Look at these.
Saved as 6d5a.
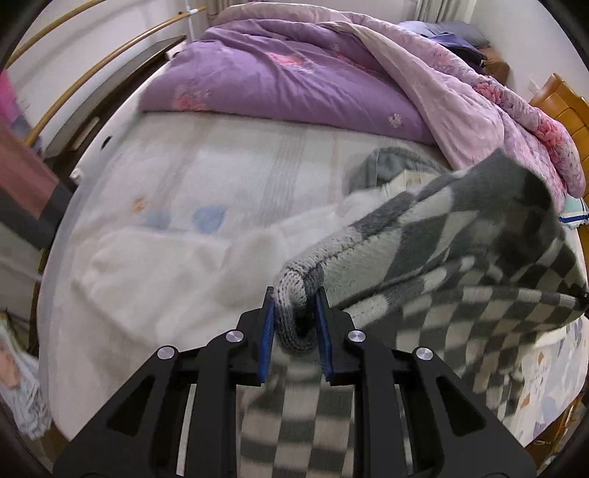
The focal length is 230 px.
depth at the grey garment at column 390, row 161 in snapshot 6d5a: 0.377 m
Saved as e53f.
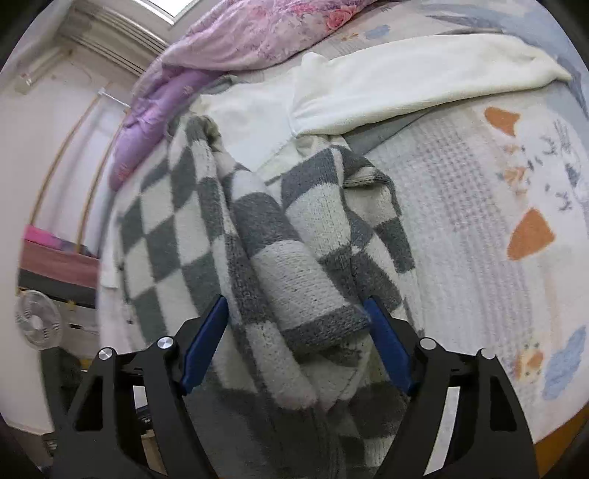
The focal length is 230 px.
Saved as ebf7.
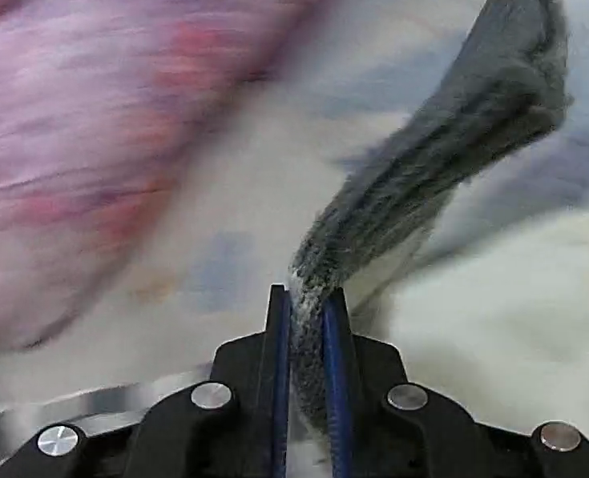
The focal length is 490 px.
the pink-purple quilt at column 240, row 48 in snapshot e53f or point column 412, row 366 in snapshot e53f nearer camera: point column 412, row 366 in snapshot e53f
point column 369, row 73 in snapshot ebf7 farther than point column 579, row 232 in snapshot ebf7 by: 0.164 m
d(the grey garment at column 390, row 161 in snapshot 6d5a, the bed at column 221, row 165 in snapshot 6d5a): 0.318 m
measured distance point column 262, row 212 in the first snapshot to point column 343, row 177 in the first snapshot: 0.160 m
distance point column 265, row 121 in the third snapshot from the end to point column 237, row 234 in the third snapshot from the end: 0.281 m
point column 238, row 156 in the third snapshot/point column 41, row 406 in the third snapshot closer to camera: point column 41, row 406 in the third snapshot
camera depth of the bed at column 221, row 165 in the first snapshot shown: 0.400 m
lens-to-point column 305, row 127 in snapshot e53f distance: 0.262 m
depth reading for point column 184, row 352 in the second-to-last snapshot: 0.071 m
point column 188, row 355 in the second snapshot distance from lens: 0.069 m
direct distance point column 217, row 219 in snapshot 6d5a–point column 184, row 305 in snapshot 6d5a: 0.147 m
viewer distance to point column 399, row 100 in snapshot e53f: 0.205 m
